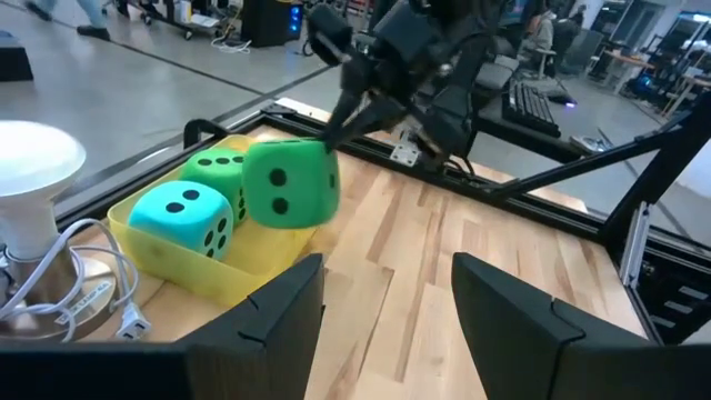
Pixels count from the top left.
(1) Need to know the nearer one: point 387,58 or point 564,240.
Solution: It's point 387,58.
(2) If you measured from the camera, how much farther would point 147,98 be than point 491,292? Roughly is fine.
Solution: Approximately 2.63 metres.
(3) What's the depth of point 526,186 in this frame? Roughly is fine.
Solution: The depth is 0.67 metres.
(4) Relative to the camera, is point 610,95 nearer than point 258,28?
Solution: no
